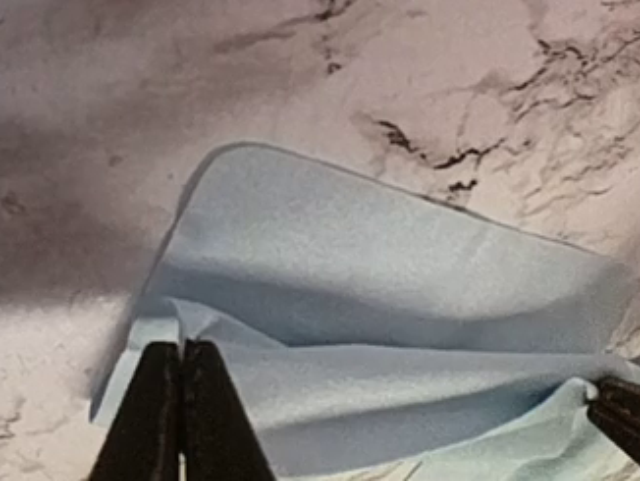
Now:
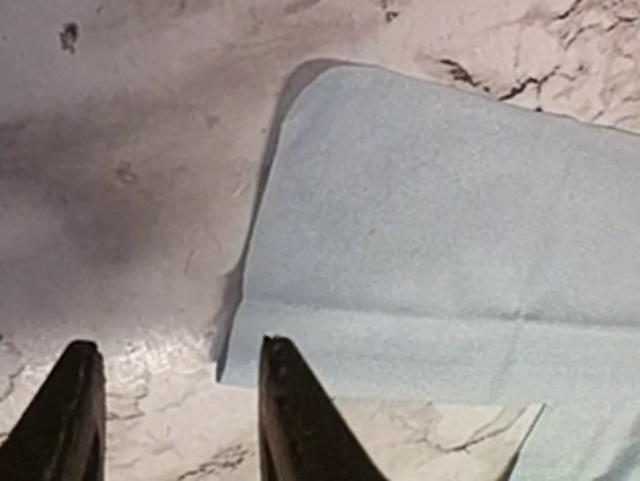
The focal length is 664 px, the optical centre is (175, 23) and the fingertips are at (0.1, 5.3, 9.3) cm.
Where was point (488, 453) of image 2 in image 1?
out of view
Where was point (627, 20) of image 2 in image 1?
[585, 98]
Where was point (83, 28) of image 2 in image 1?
out of view
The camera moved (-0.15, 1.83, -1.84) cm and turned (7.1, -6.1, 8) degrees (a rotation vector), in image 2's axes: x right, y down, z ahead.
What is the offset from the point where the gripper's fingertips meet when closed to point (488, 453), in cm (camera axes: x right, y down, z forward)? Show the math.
Same point in image 1: out of view, so can't triangulate
Estimated depth ≈ 13.3 cm
Right of the camera ≈ 8.1 cm
Down from the camera ≈ 11.0 cm
From the fingertips = (right, down, depth) - fingertips = (8.1, 11.0, 13.3) - (0.1, 5.3, 9.3) = (8.0, 5.7, 4.0) cm
Between the fingers? no
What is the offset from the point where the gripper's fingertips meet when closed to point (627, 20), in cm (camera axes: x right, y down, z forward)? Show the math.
Same point in image 1: (585, 98)
Lens distortion: noticeable, but triangulation still works here
With the camera's turn undone = (585, 98) rotated by (-7.1, 6.1, -8) degrees = (712, 123)
Disparity in y = 123 - 20 = 103 px
Pixels from centre = 123 - 23 = 100 px
Depth = (focal length × move down - pixels from centre × move ahead) / disparity = (664 × 1.83 - 100 × (-1.84)) / 103 = (1215.12 - (-184)) / 103 = 1399.12 / 103 = 13.6 cm
Right of the camera ≈ 11.0 cm
Down from the camera ≈ -0.1 cm
From the fingertips = (right, down, depth) - fingertips = (11.0, -0.1, 13.6) - (0.1, 5.3, 9.3) = (10.9, -5.4, 4.3) cm
Between the fingers? no
